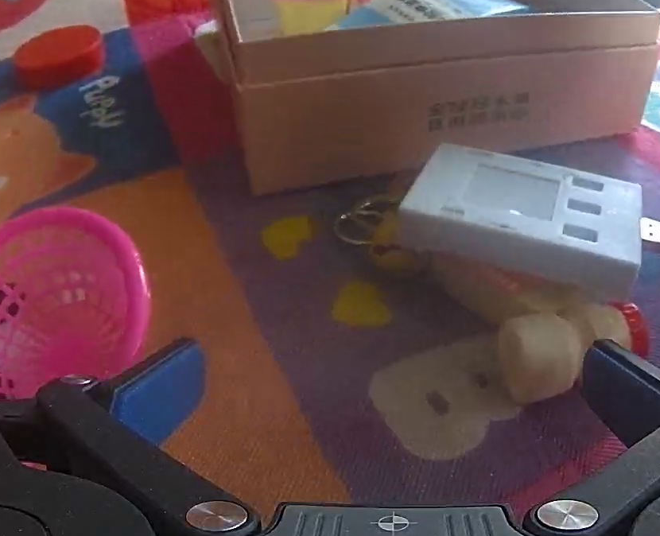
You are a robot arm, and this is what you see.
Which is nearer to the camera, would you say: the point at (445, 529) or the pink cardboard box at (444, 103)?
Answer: The point at (445, 529)
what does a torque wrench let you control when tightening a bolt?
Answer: how much torque is applied
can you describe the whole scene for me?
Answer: a brightly patterned cloth in orange, purple, blue and pink is covered with a few scattered items. a pale pink open box sits at the back, with a white plastic gadget resting on a cream-coloured item in front of it and a bright pink basket on the left. two dark gripper jaws with blue pads come in from the bottom.
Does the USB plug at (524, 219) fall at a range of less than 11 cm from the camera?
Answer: No
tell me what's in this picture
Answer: a gripper is reaching over a colourful printed cloth with a pink box, a pink basket and a white rectangular gadget on it.
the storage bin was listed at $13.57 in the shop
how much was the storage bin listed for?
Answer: it was listed at $13.57.
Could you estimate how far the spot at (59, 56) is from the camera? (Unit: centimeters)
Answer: 33.2 cm
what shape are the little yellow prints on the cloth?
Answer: heart
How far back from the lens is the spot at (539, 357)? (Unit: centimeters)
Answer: 16.4 cm
